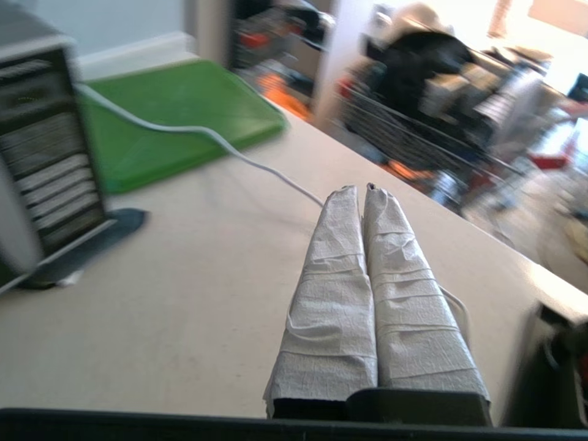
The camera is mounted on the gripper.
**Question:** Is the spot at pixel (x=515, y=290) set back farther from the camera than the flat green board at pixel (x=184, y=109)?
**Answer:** No.

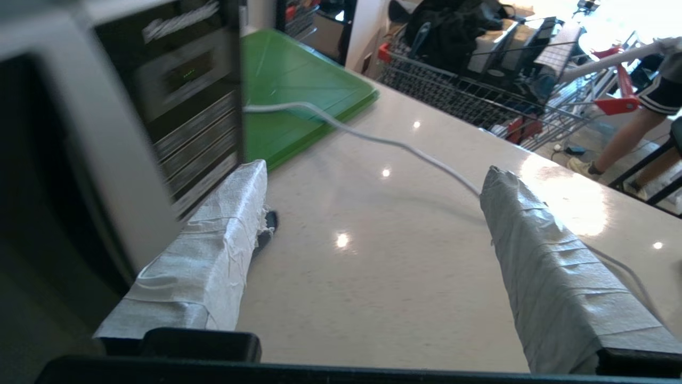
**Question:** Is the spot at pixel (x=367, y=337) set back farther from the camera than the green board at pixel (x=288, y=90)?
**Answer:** No.

